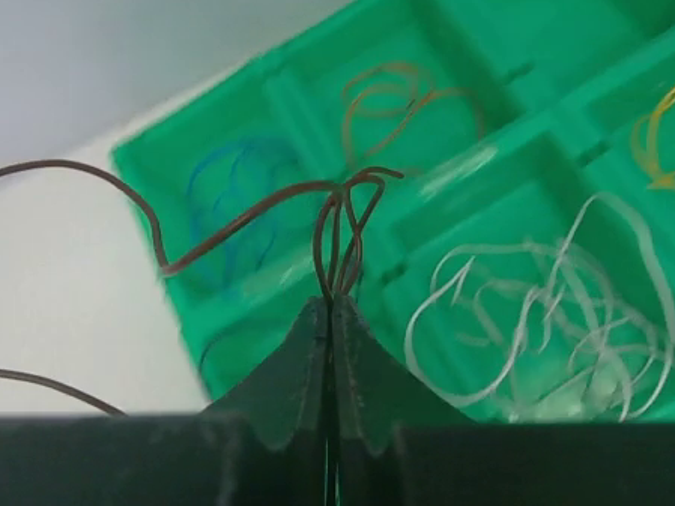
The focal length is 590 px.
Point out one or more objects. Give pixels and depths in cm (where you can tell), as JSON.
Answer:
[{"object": "green divided tray", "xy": [484, 14], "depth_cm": 34.8}, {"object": "thin dark red wire", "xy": [0, 173]}]

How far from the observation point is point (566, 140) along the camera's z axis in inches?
12.18

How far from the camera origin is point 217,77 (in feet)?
1.570

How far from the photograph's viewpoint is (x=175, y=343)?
423 mm

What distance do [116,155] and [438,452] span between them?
1.279 ft

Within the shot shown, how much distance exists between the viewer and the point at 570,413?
0.335 metres

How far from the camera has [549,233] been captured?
1.213ft

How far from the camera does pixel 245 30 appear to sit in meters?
0.446

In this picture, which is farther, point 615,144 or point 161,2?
point 161,2

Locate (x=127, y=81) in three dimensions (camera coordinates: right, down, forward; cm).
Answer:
(-16.3, -13.2, 44.8)

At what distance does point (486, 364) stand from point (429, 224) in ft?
0.298

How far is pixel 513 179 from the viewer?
35.7 centimetres

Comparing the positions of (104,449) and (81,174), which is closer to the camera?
(104,449)

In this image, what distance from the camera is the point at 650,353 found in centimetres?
32.8

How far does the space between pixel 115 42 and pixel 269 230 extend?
0.173 metres

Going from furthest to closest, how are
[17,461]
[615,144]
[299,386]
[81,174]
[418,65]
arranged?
[81,174]
[418,65]
[615,144]
[299,386]
[17,461]

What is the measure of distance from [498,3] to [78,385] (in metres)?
0.420

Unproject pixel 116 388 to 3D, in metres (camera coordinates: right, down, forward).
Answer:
(-0.160, 0.098, 0.425)
